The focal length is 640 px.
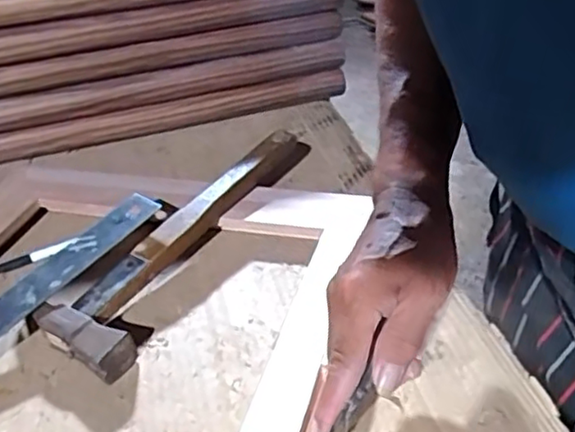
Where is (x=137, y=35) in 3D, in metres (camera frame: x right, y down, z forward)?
(-0.178, -0.214, 0.766)

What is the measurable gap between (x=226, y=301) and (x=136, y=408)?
124 millimetres

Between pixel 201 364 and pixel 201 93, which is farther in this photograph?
pixel 201 93

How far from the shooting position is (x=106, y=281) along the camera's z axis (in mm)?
541

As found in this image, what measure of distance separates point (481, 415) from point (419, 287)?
11.0cm

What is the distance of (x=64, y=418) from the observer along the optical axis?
0.464 m

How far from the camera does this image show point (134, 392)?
479 mm

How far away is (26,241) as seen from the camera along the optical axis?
66.9 centimetres

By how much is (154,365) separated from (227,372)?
0.194 feet

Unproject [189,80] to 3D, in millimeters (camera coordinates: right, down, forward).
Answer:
(-122, -167, 797)

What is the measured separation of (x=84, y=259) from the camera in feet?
1.798

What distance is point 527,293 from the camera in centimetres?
57.6

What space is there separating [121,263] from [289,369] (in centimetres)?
18.8

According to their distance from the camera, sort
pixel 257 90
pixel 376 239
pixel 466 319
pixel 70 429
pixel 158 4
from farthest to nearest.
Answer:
pixel 257 90
pixel 158 4
pixel 466 319
pixel 70 429
pixel 376 239

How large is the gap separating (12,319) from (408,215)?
320 millimetres

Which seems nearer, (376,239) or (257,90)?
(376,239)

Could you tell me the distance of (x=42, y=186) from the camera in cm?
69.8

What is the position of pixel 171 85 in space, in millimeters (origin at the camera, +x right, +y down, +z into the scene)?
(-144, -162, 794)

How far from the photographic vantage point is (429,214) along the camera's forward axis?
0.412m

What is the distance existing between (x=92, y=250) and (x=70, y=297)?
0.149 ft

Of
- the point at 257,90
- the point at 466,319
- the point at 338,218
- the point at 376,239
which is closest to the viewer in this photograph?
the point at 376,239

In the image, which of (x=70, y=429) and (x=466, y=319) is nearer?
(x=70, y=429)

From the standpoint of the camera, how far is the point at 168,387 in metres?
0.479
